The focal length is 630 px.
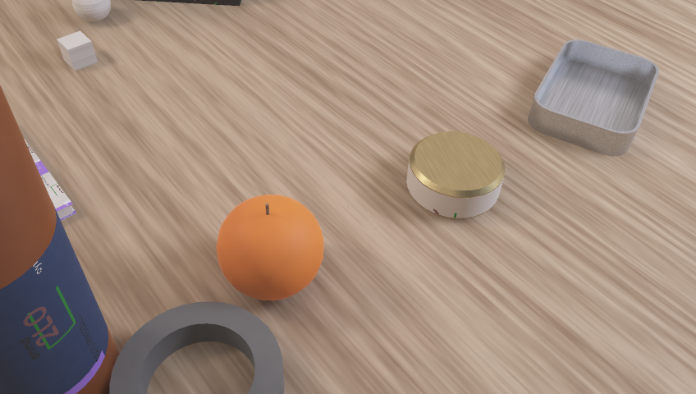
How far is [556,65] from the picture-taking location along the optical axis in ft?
2.27

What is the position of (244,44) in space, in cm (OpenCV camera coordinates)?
(-12.0, -17.8, 73.8)

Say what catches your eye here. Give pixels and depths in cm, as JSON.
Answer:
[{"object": "tray", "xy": [593, 97], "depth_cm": 68.4}, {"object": "block", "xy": [77, 50], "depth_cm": 68.0}, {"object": "can", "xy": [455, 175], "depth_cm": 54.6}]

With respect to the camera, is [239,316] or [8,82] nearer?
[239,316]

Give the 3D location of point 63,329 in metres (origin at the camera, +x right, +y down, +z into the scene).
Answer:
(-0.160, 0.075, 0.357)

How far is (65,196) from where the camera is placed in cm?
54.5

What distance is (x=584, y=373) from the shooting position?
0.46 metres

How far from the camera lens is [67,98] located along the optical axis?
0.66 meters

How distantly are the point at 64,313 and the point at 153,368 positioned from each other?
10.9 cm

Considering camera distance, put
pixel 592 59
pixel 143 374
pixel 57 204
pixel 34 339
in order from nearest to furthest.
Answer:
pixel 34 339 < pixel 143 374 < pixel 57 204 < pixel 592 59

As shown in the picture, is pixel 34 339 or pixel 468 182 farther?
pixel 468 182

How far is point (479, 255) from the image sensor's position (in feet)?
1.74

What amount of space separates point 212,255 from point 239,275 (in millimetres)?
79

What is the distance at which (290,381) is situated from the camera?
446 millimetres

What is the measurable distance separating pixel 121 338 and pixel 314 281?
0.15 m

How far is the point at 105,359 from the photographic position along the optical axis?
16.22 inches

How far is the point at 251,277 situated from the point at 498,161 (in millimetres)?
247

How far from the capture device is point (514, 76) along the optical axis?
71.1cm
